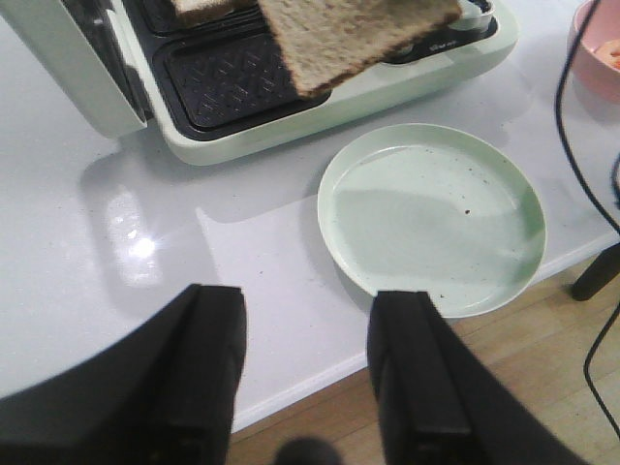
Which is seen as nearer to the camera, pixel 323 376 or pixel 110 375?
pixel 110 375

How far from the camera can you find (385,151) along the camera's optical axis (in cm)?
43.9

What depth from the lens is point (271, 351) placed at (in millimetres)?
349

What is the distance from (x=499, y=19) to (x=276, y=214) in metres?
0.285

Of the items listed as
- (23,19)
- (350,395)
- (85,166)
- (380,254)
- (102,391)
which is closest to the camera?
(102,391)

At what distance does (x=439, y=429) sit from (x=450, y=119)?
0.433 metres

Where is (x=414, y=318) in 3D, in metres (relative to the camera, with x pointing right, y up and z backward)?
(0.022, -0.022, -0.100)

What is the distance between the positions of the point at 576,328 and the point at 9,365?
124.0cm

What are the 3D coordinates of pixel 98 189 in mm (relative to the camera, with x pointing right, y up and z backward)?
(-186, 19, -419)

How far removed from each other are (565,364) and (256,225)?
1.054 meters

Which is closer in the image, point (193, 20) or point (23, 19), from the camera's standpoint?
point (23, 19)

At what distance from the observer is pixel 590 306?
48.32 inches

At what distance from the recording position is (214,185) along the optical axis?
0.423 meters

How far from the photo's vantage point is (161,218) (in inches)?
15.96

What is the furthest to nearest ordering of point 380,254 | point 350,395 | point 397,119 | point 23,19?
point 350,395 → point 397,119 → point 380,254 → point 23,19

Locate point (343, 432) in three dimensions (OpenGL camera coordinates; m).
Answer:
(0.070, -0.476, -1.027)

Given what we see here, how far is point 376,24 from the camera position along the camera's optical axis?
279 millimetres

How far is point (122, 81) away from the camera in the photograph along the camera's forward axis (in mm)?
319

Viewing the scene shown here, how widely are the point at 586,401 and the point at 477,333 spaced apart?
0.900ft

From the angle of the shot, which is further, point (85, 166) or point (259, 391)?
point (85, 166)

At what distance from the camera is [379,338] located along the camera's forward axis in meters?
0.101

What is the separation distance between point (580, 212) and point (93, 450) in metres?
0.444

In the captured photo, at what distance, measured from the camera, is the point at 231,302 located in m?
0.107
